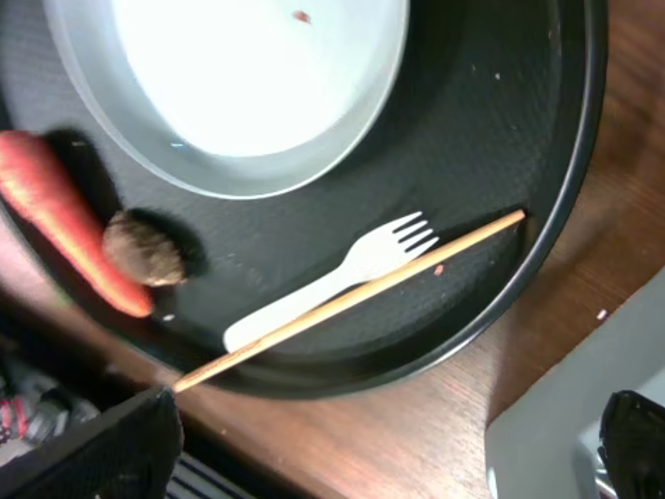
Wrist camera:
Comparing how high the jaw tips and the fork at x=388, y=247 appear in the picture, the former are lower.
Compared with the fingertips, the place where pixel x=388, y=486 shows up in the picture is lower.
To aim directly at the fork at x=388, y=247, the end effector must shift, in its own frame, down.
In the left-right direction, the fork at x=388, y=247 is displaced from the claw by 3 mm to the left.
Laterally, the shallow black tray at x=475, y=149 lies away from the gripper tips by 41 mm to the right.
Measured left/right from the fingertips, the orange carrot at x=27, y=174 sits 216 mm to the left.
